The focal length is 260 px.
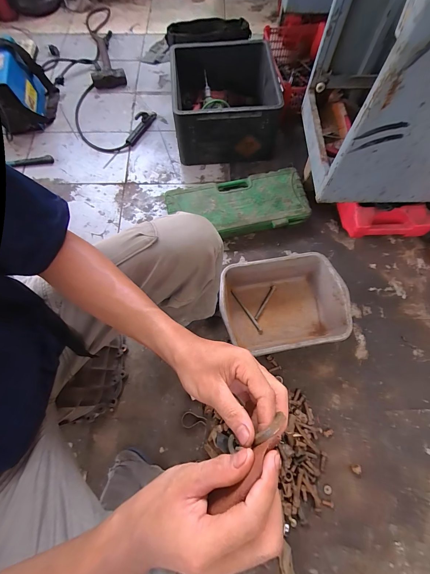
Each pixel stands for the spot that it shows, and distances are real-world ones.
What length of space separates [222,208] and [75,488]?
0.780m

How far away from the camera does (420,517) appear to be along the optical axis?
0.633 meters

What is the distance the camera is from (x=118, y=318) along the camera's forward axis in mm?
305

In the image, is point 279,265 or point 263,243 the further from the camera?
point 263,243

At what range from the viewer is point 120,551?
0.666ft

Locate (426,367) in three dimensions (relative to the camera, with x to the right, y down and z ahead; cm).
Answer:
(63.2, 24.0, 76.7)

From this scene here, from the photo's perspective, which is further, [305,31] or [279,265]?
[305,31]

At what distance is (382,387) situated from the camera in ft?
2.468

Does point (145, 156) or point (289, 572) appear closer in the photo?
point (289, 572)

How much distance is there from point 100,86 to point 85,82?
75mm

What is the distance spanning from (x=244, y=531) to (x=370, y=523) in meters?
0.721

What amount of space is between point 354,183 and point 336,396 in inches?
23.27

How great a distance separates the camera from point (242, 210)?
2.872 feet

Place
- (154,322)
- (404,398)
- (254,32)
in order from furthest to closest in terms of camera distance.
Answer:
(254,32) → (404,398) → (154,322)

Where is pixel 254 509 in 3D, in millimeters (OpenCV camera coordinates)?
(26, 148, 173)

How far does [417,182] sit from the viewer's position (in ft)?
2.199

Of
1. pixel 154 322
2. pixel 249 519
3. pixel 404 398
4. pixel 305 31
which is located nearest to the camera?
pixel 249 519

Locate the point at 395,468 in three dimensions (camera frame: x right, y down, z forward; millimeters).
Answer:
(473, 475, 676)

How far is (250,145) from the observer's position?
96.7 centimetres

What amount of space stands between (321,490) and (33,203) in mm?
852

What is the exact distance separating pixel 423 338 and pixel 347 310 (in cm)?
32.3

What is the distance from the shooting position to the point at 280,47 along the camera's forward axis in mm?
1190

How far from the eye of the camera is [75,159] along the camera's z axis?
1.020 meters
